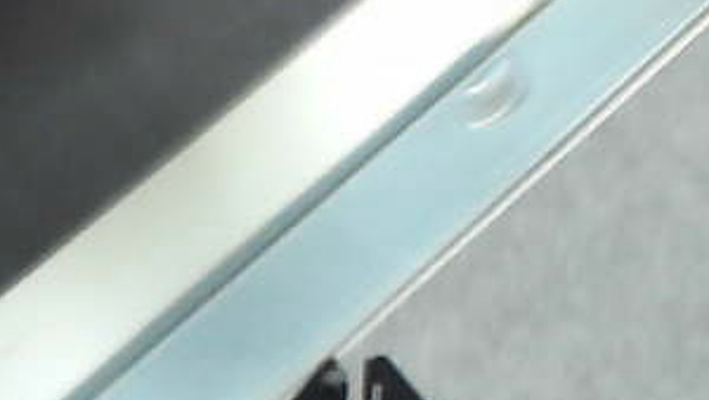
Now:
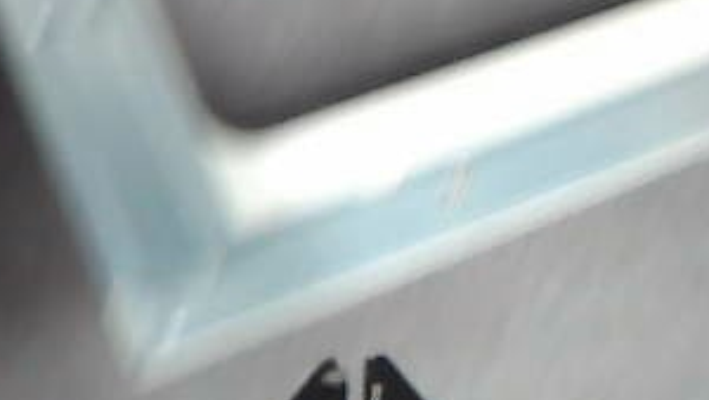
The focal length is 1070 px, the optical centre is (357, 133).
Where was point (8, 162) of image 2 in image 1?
out of view
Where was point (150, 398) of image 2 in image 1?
out of view
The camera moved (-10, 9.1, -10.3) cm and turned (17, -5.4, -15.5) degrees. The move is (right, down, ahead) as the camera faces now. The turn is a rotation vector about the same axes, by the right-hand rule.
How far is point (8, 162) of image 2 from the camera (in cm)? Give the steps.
Match in image 1: out of view, so can't triangulate
Depth ≈ 27.6 cm
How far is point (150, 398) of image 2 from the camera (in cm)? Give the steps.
Match in image 1: out of view, so can't triangulate
Depth ≈ 26.7 cm
